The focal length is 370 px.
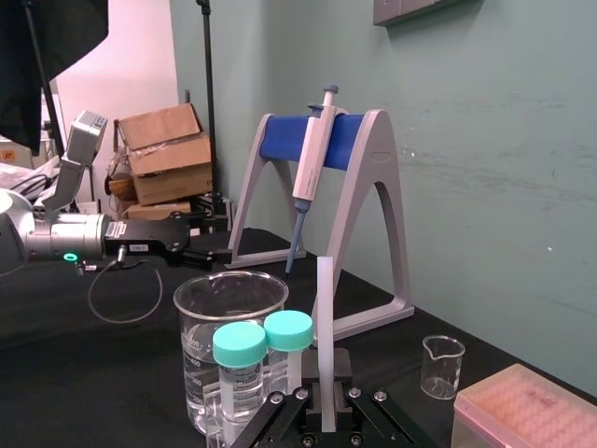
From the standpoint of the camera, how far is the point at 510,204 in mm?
663

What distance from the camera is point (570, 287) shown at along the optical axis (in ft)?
1.966

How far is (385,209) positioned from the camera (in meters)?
0.461

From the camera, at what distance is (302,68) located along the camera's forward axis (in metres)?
1.168

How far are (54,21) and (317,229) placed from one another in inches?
39.14

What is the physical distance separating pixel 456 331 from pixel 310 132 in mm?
317

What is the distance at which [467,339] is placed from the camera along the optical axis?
0.457 metres

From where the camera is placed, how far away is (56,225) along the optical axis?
0.413m

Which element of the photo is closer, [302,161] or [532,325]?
[302,161]

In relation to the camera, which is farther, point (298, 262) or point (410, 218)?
point (410, 218)

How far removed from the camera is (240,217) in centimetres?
65.0

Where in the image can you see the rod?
(325, 318)

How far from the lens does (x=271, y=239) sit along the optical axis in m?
0.858

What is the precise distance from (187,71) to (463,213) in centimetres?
206.6

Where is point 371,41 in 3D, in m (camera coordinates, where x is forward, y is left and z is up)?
(0.898, -0.171, 0.464)

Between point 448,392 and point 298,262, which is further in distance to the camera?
point 298,262

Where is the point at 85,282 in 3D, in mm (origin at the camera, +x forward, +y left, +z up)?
(610, 362, -88)

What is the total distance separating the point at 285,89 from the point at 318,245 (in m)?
0.557
